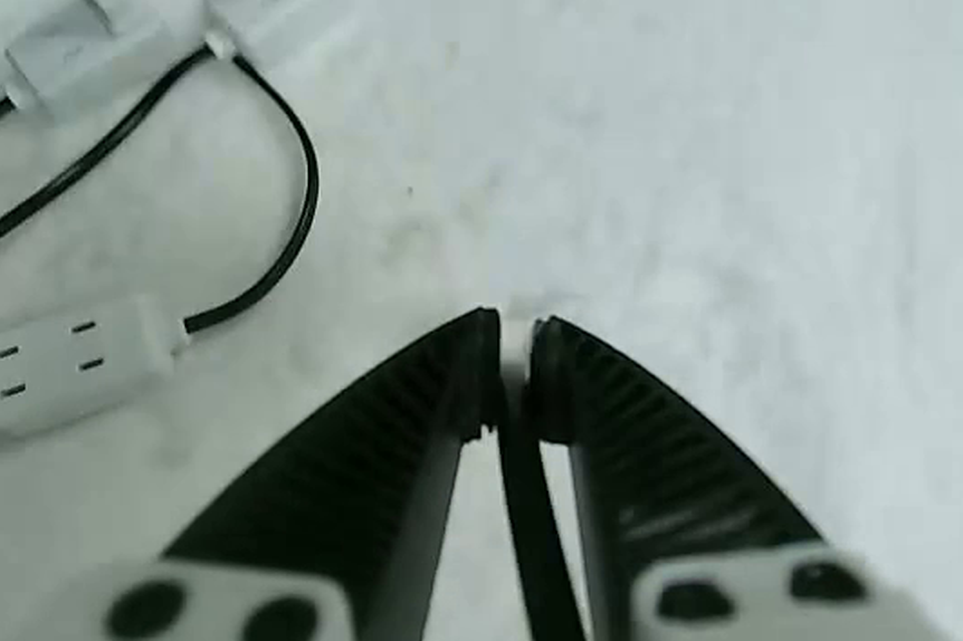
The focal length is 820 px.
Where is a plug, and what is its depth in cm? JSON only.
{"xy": [53, 370], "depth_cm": 25.9}
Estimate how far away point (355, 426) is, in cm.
10.3
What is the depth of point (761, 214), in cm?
29.7
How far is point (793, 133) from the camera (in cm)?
31.2
